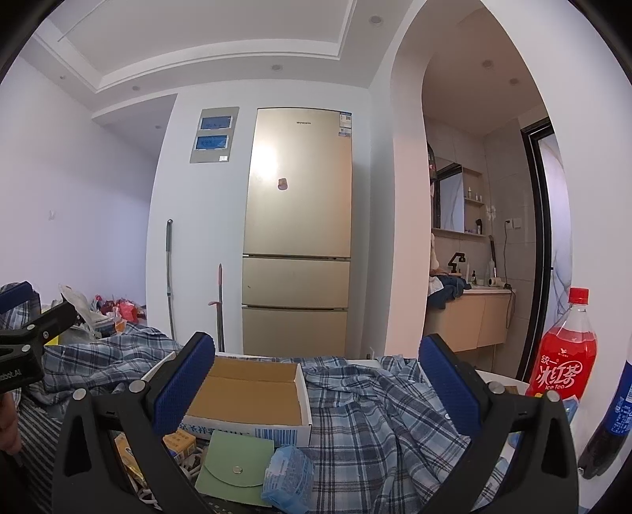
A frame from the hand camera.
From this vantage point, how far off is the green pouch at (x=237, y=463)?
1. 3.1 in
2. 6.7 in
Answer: 2. 6.7 in
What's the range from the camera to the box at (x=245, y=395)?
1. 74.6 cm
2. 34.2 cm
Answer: 2. 34.2 cm
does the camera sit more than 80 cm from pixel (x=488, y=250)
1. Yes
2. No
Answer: 1. Yes
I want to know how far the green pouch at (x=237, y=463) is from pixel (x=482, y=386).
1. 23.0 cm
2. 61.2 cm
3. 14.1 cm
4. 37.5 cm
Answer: 1. 23.0 cm
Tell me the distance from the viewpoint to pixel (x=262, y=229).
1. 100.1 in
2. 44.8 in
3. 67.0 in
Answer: 2. 44.8 in
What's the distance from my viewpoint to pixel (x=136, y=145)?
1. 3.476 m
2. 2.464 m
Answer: 2. 2.464 m
